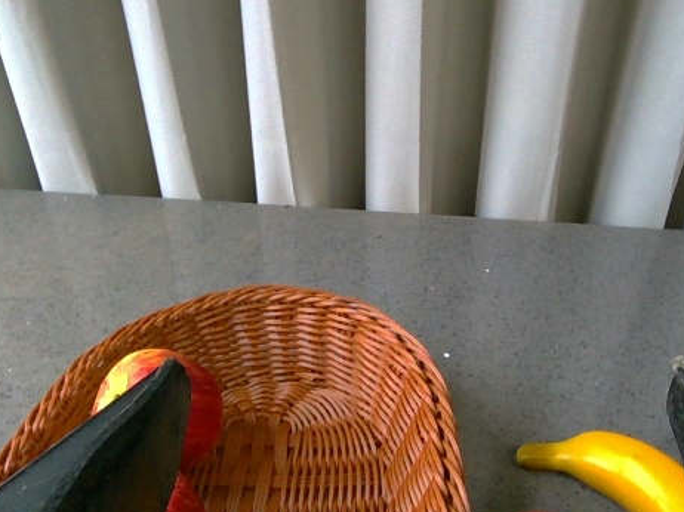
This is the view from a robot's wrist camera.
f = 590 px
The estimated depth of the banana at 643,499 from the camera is 32.9 cm.
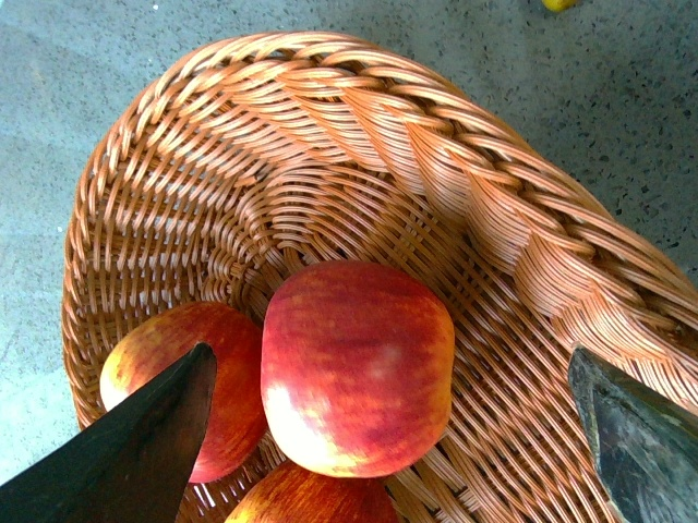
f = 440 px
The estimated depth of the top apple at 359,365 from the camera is 12.8 cm.
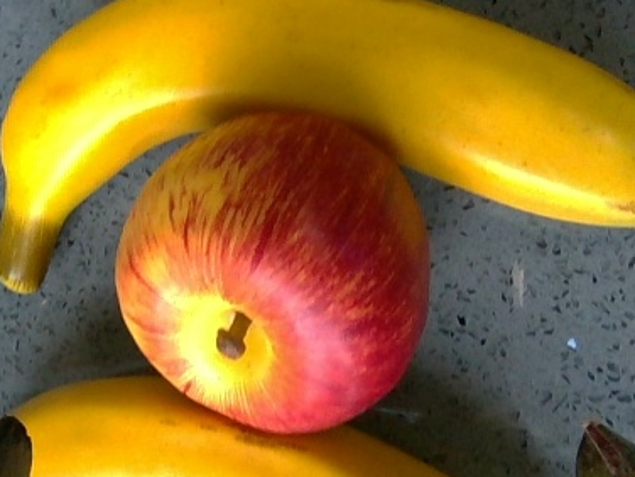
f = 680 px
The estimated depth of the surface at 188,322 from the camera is 14.6 cm.
